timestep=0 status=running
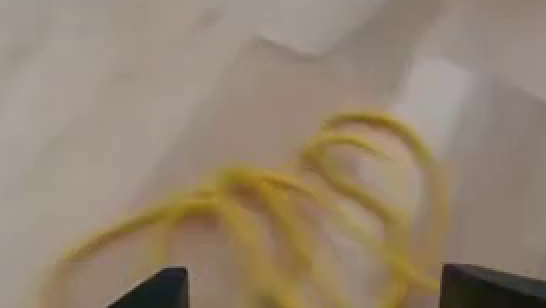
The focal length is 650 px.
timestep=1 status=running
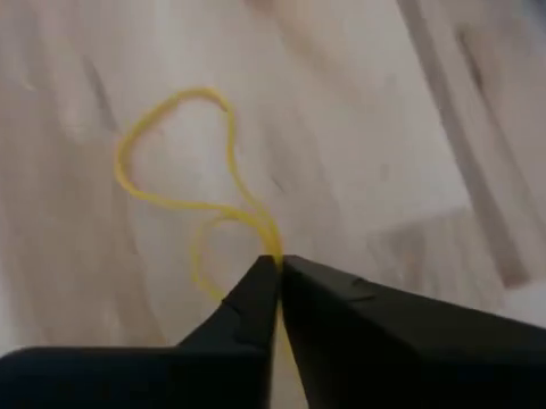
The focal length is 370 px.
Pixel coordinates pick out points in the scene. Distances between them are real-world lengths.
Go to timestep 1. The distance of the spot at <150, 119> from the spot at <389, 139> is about 8.8 cm.
